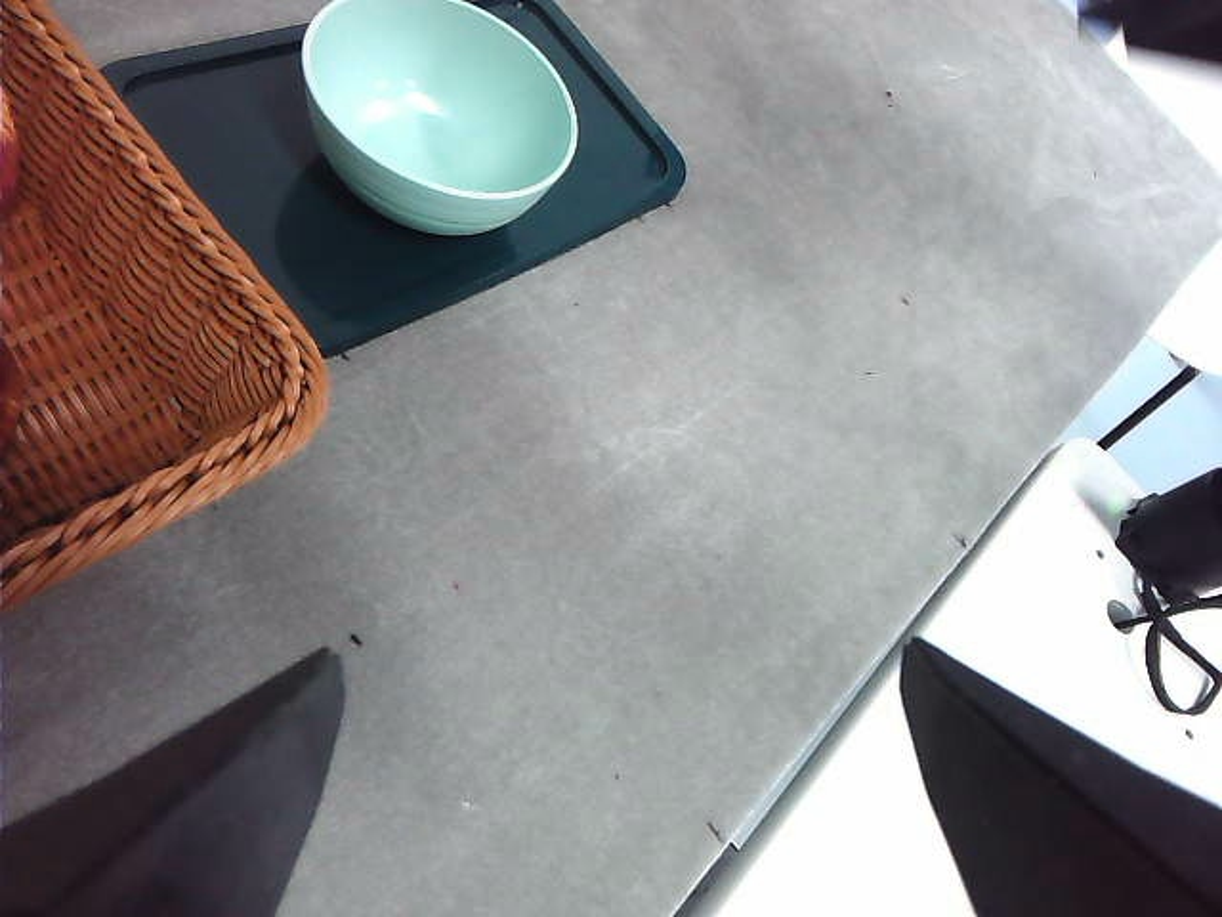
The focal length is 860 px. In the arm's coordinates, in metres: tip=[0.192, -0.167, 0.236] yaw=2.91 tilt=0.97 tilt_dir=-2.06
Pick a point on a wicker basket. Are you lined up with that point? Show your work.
Wicker basket: at (176, 381)
Going straight down, the gripper lands at: (407, 868)
Gap right in the image ≈ -0.109 m
Gap up in the image ≈ 0.155 m
Image right, in the arm's axes = (cos(yaw), sin(yaw)) = (cos(2.91), sin(2.91)) = (-0.973, 0.230)
Image up, in the arm's axes = (-sin(yaw), cos(yaw)) = (-0.230, -0.973)
Move = gap right × image right + gap up × image up = -0.109 × (-0.973, 0.230) + 0.155 × (-0.230, -0.973) = (0.070, -0.176) m
Target = tip + move = (0.192, -0.167) + (0.070, -0.176) = (0.262, -0.343) m
Distance to move = √(0.070² + (-0.176)²) = 0.189 m
Lined up (within 0.02 m)? 0.189 ≥ 0.02, so no
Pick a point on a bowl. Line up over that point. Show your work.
Bowl: at (443, 115)
Going straight down, the gripper lands at: (407, 868)
Gap right in the image ≈ -0.031 m (as if seen from straight overhead; perspective puts the point's pixel right of the landing spot)
Gap up in the image ≈ 0.342 m
Image right, in the arm's axes = (cos(yaw), sin(yaw)) = (cos(2.91), sin(2.91)) = (-0.973, 0.230)
Image up, in the arm's axes = (-sin(yaw), cos(yaw)) = (-0.230, -0.973)
Move = gap right × image right + gap up × image up = -0.031 × (-0.973, 0.230) + 0.342 × (-0.230, -0.973) = (-0.048, -0.340) m
Target = tip + move = (0.192, -0.167) + (-0.048, -0.340) = (0.144, -0.507) m
Distance to move = √((-0.048)² + (-0.340)²) = 0.343 m
Lined up already (within 0.02 m)? 0.343 ≥ 0.02, so no
